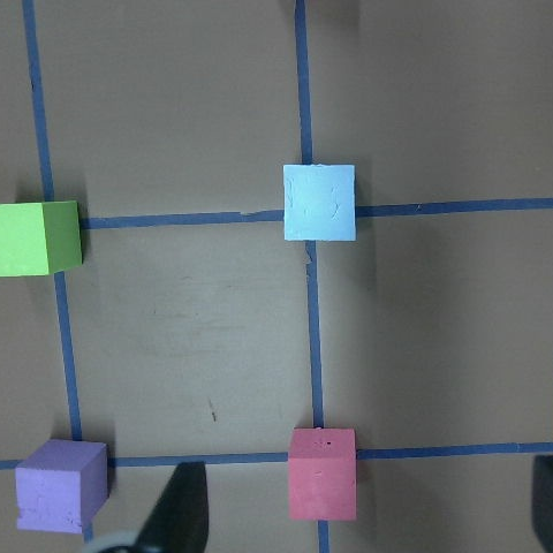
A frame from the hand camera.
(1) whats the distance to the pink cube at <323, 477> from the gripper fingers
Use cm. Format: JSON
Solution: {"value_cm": 34.7}
